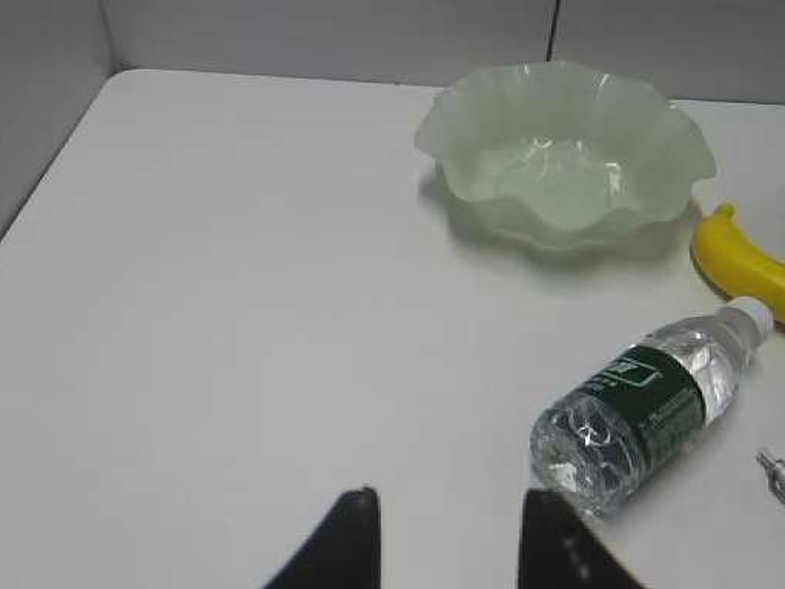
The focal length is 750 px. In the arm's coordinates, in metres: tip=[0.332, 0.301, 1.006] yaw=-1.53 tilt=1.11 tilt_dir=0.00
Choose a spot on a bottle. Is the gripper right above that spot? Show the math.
Bottle: at (627, 419)
Where the gripper would land: below the picture
Offset right in the picture ≈ 0.108 m
Offset up in the picture ≈ 0.164 m
Picture right, in the arm's axes = (cos(yaw), sin(yaw)) = (cos(-1.53), sin(-1.53)) = (0.041, -0.999)
Picture up, in the arm's axes = (-sin(yaw), cos(yaw)) = (0.999, 0.041)
Move = offset right · picture right + offset up · picture up = 0.108 · (0.041, -0.999) + 0.164 · (0.999, 0.041) = (0.168, -0.101) m
Target = tip + move = (0.332, 0.301) + (0.168, -0.101) = (0.500, 0.200) m
Distance to move = √(0.168² + (-0.101)²) = 0.196 m
Lined up (within 0.02 m)? 0.196 ≥ 0.02, so no
